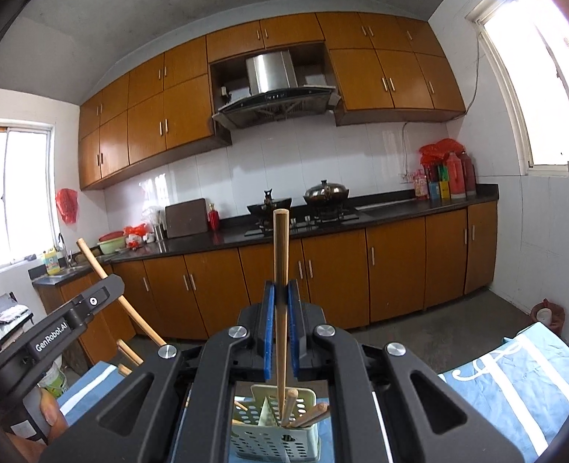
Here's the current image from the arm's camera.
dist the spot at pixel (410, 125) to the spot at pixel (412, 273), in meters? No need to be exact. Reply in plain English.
The straight-line distance between the spot at pixel (410, 125) and the spot at pixel (412, 273) is 1.3 m.
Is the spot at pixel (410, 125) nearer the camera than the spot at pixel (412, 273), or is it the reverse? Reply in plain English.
Between the spot at pixel (410, 125) and the spot at pixel (412, 273), the one that comes first in depth is the spot at pixel (412, 273).
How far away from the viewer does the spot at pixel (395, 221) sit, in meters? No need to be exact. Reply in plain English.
The photo places the spot at pixel (395, 221) at a depth of 1.3 m.
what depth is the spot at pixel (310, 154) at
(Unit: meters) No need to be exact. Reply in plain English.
The camera sees the spot at pixel (310, 154) at a depth of 1.8 m.
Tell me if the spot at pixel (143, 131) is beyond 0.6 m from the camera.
yes
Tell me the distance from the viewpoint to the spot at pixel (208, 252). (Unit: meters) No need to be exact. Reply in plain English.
Along the camera's viewing axis, the spot at pixel (208, 252) is 1.4 m out.
